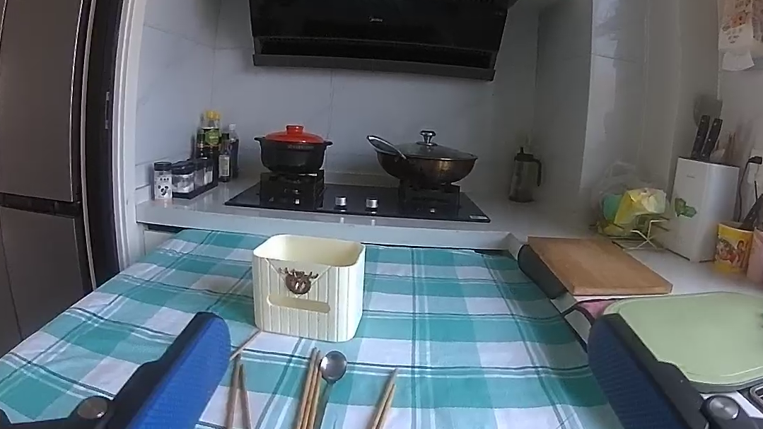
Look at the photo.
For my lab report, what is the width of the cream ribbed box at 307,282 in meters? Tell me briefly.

I'd estimate 0.168 m.

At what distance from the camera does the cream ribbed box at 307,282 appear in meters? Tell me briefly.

Estimated at 0.608 m.

